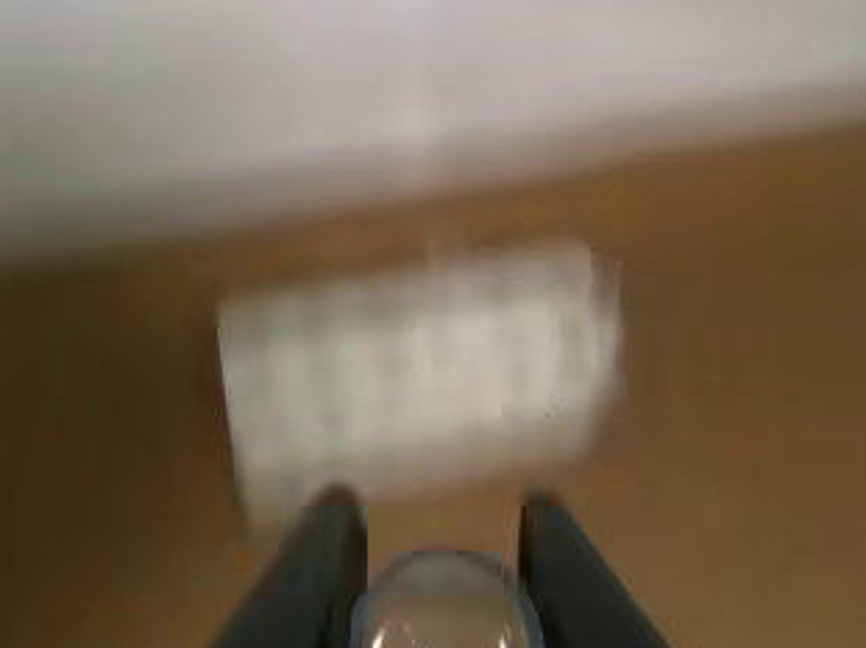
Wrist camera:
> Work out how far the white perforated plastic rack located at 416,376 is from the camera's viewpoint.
The depth is 16.2 inches.
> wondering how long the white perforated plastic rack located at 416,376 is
Maybe 7.2 inches.
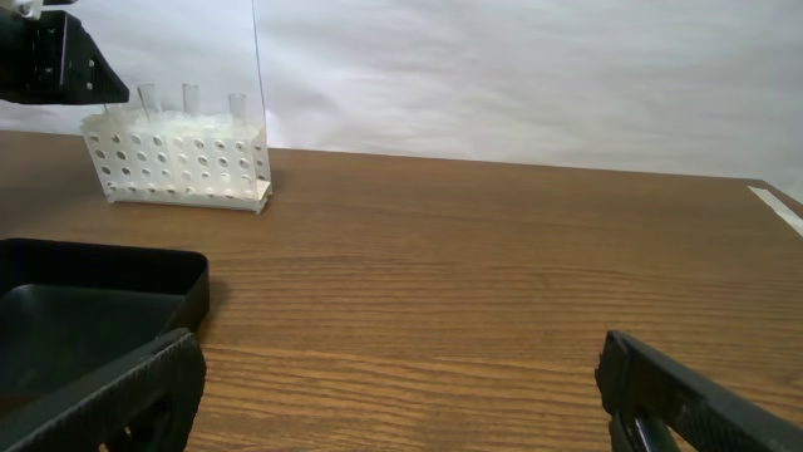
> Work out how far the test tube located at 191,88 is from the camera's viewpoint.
The depth is 22.3 inches.
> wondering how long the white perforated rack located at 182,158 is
Maybe 7.3 inches.
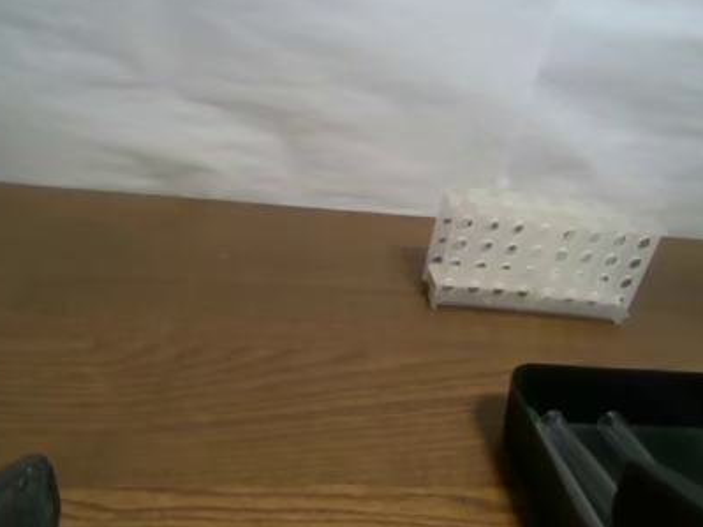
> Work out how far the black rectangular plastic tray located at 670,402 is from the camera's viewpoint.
The depth is 14.9 inches.
